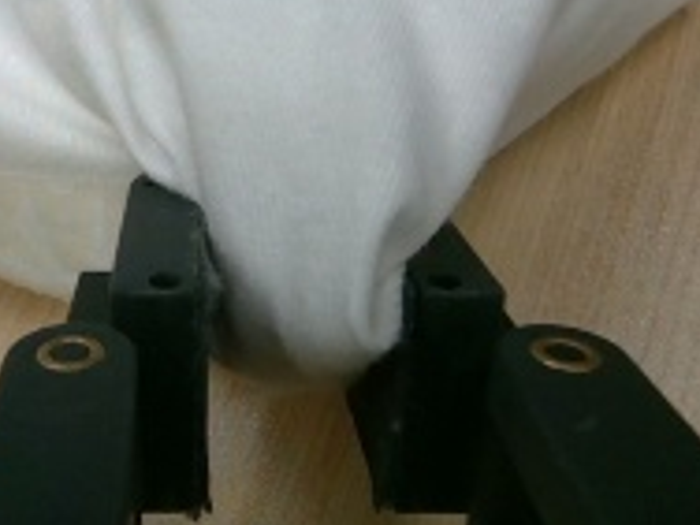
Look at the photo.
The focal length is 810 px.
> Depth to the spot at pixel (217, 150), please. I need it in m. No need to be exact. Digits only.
0.08
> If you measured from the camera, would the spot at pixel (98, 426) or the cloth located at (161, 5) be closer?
spot at pixel (98, 426)
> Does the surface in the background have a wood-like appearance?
Yes, it does.
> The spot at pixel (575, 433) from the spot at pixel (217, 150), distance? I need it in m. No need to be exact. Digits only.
0.04
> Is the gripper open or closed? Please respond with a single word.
Open
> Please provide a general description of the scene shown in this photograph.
Two black gripper fingers extend into view from the bottom of the photograph, with a fold of plain white fabric between them. The fabric spreads across the upper part of the view. Beneath it is a light brown surface with a wood-like grain.
